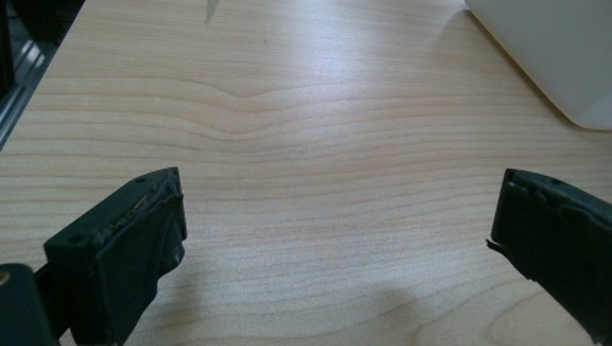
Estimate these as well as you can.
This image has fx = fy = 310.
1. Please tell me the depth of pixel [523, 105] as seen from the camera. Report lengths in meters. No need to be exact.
0.20 meters
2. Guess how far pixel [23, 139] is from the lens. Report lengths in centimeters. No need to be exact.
13 centimeters
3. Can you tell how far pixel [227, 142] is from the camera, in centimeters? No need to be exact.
14 centimeters
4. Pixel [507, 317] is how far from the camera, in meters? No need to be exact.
0.12 meters
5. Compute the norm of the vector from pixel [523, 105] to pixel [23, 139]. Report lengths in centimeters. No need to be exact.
26 centimeters
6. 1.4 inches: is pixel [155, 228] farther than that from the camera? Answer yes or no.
yes
